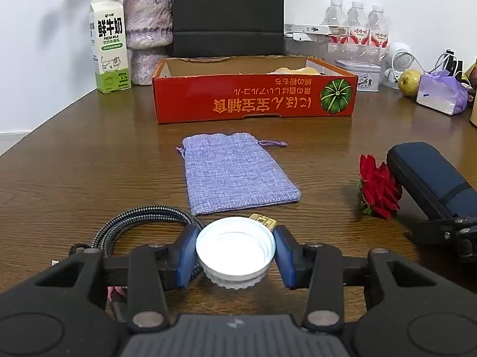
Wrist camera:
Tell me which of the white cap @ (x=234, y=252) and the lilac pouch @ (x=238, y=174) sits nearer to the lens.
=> The white cap is nearer.
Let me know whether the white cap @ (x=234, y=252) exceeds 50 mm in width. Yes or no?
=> no
